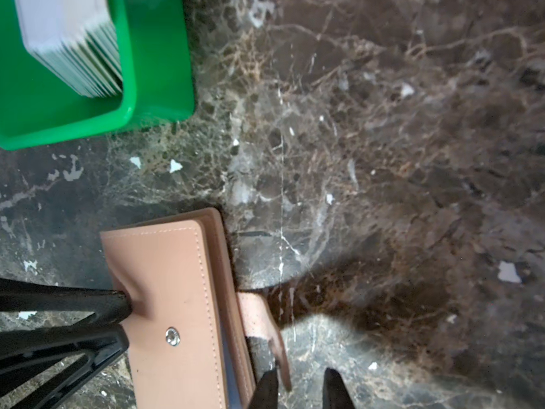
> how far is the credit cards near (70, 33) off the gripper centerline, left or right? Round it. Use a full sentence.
The lateral shift required before the jaws line up with the credit cards near (70, 33) is 3 inches left.
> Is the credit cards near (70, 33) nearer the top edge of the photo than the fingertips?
Yes.
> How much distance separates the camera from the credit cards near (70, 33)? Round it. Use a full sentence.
The credit cards near (70, 33) lies at roughly 4 inches from the camera.
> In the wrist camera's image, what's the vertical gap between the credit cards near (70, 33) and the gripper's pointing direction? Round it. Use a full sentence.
The up/down move of the end effector in its own frame that lines it up with the credit cards near (70, 33) is 4 inches up.
